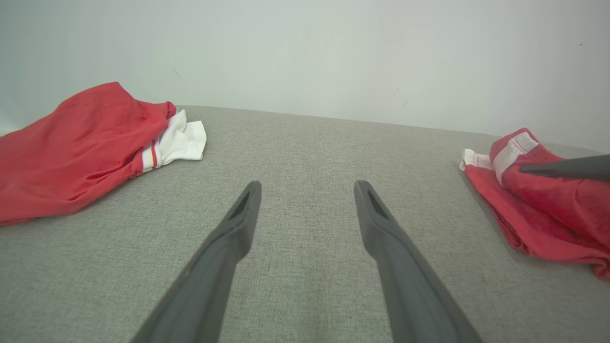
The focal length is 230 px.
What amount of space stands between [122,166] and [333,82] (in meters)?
0.486

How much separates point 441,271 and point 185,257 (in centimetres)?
21.3

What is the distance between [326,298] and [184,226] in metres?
0.138

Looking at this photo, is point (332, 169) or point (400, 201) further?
point (332, 169)

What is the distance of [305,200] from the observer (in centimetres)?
23.7

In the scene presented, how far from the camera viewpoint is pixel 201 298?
60 millimetres

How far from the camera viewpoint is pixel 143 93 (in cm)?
59.8

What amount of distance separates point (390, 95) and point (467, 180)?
1.226 ft

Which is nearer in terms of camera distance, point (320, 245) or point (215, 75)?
point (320, 245)

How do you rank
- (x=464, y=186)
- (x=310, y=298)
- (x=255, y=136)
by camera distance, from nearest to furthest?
(x=310, y=298) → (x=464, y=186) → (x=255, y=136)

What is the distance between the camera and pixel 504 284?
185mm

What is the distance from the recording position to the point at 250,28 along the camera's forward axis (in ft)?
1.692

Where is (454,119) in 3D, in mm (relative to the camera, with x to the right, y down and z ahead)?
(409, -170, 619)

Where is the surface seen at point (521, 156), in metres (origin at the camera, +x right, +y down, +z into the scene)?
(0.233, -0.027, 0.237)

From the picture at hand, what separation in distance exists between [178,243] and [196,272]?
5.90 inches

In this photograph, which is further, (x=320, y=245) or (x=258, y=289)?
(x=320, y=245)

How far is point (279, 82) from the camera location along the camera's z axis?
579mm

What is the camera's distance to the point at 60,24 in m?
0.508

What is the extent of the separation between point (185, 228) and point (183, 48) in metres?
0.529

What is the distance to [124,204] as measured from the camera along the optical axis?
8.60 inches

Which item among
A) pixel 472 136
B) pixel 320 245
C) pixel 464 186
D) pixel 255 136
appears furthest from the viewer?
pixel 472 136

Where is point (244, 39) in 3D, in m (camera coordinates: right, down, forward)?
(-0.143, -0.333, 0.528)

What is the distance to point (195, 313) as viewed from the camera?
0.057m
